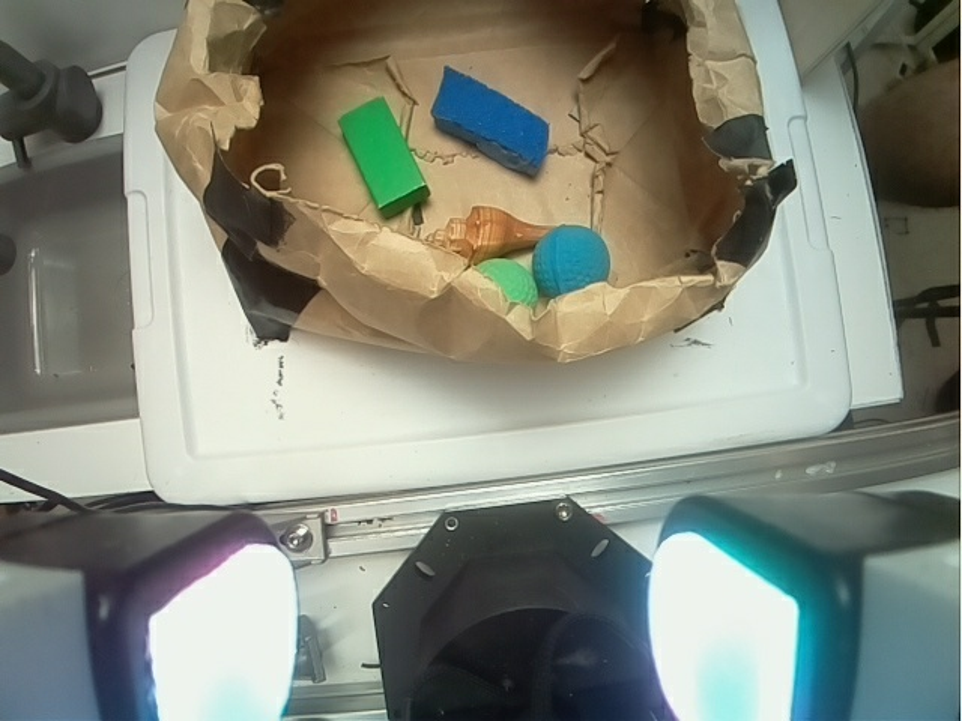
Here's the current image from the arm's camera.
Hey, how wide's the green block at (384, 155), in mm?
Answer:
28 millimetres
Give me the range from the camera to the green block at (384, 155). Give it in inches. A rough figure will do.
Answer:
10 inches
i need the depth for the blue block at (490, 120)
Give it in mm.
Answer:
269 millimetres
